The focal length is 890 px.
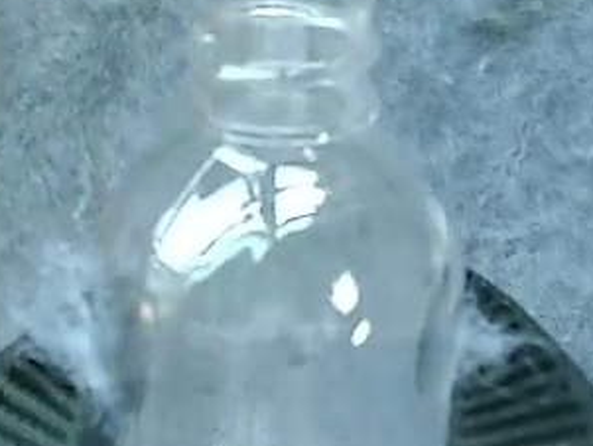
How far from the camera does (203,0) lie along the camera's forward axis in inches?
11.38

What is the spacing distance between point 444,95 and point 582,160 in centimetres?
4.7

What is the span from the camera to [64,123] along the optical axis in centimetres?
29.2

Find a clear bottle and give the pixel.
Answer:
(274, 182)

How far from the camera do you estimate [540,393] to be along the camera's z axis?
103 millimetres

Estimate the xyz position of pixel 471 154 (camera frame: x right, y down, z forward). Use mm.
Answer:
(56, -22, 288)

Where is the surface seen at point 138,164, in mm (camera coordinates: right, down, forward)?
(-52, -19, 291)

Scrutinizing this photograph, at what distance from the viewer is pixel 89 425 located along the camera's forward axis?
0.338 ft

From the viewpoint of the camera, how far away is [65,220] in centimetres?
29.3

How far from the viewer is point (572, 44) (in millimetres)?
286

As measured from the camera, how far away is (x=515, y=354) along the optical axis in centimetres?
10.9

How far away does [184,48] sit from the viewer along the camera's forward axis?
0.290m
